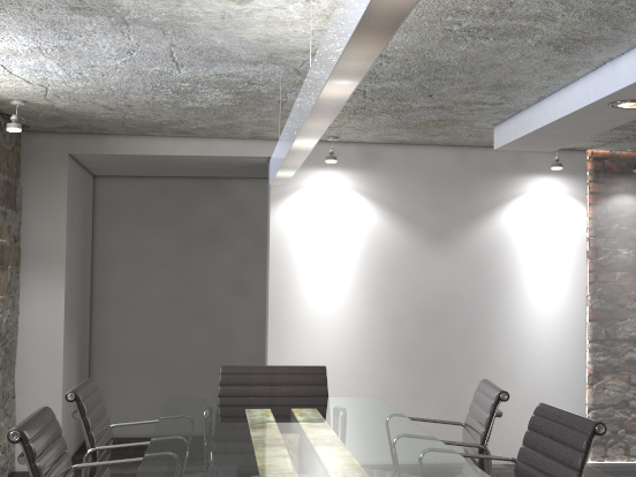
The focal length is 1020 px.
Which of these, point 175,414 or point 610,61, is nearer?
point 175,414

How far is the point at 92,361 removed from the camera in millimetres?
7933

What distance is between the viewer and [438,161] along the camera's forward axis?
687 cm

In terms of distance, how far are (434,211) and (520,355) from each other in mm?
1138

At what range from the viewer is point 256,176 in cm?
807

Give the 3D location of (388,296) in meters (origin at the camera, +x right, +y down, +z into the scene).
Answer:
(0.47, 0.39, 6.80)

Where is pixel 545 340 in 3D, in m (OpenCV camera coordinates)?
(1.55, 0.70, 6.90)

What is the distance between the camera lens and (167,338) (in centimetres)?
800

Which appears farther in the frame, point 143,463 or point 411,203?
point 411,203

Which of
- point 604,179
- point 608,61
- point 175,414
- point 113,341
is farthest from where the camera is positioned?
point 113,341

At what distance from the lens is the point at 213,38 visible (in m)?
4.00

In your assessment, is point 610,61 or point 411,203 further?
point 411,203

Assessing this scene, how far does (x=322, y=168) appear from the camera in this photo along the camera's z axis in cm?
679

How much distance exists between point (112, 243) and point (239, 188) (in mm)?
1063

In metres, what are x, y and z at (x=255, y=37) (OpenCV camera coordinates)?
(-0.24, -0.78, 3.96)

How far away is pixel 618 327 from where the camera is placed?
636cm

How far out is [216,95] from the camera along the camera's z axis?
5.20 meters

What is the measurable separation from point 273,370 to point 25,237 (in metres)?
2.69

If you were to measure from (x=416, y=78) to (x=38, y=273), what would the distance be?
308cm

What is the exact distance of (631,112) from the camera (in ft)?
15.3

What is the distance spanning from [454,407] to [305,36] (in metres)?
3.59

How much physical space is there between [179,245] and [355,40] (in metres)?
6.37

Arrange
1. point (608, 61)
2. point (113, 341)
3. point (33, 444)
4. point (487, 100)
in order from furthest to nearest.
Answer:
1. point (113, 341)
2. point (487, 100)
3. point (608, 61)
4. point (33, 444)
